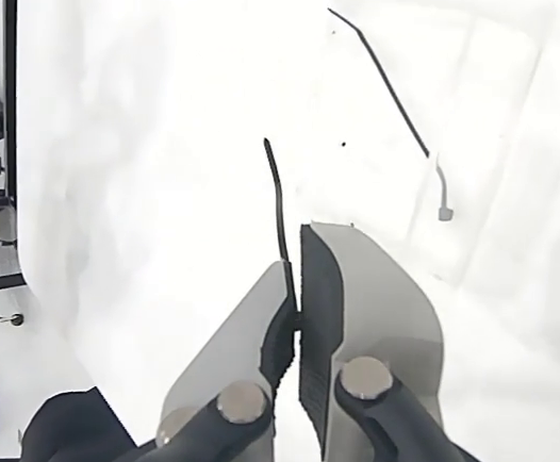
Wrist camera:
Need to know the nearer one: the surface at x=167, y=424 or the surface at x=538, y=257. the surface at x=167, y=424
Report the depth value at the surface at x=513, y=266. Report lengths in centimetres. 17 centimetres
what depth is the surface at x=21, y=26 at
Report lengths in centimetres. 49 centimetres
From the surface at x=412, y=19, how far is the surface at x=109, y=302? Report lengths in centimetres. 33 centimetres
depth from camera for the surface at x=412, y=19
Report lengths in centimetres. 18 centimetres
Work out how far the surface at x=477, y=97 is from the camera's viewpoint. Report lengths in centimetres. 17 centimetres
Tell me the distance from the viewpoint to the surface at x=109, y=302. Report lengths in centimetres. 42 centimetres
